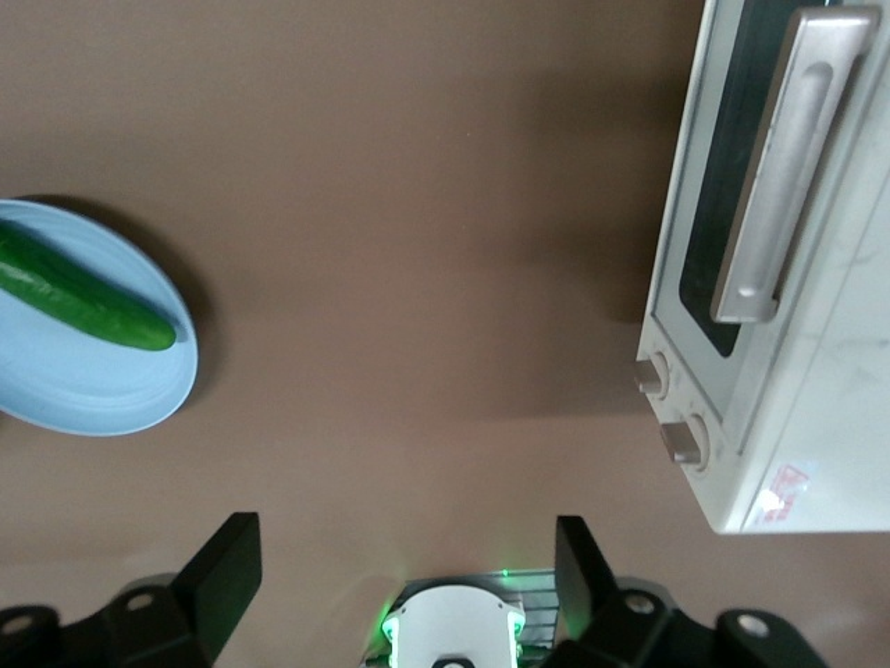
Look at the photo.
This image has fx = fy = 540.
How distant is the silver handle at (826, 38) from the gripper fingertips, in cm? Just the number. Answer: 22.7
